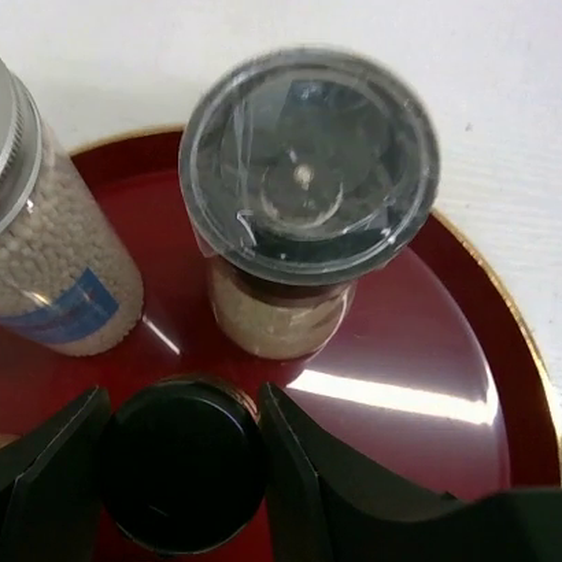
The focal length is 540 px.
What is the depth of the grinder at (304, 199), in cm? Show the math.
Real size ≈ 6.0 cm
Edge pixels: (195, 110), (383, 265)
Size in the image = √((383 − 195)² + (265 − 110)²) = 244 px
Depth = focal length × real size ÷ size in the image = 540 × 6.0 ÷ 244 = 13.3 cm
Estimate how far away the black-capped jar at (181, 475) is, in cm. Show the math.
Real size ≈ 4.2 cm
Edge pixels: (169, 378), (191, 554)
Size in the image = √((191 − 169)² + (554 − 378)²) = 177 px
Depth = focal length × real size ÷ size in the image = 540 × 4.2 ÷ 177 = 12.8 cm
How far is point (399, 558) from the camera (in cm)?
4.8
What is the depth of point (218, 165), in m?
0.130
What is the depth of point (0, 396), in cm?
26.0
